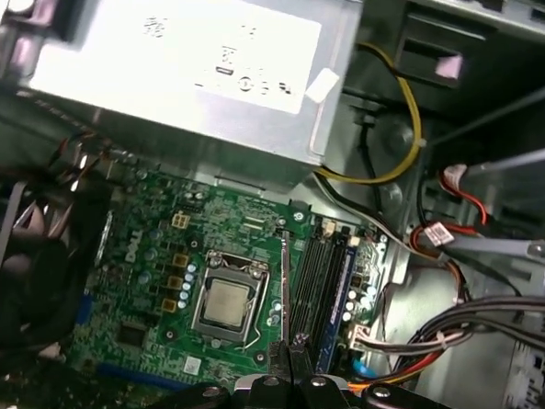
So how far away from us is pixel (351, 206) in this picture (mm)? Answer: 301
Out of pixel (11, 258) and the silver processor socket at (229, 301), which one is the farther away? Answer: silver processor socket at (229, 301)
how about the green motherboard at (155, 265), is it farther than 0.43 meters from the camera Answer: no
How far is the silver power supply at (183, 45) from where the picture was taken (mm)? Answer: 158
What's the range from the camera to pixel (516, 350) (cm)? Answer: 32.4
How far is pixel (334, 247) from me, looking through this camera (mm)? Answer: 293
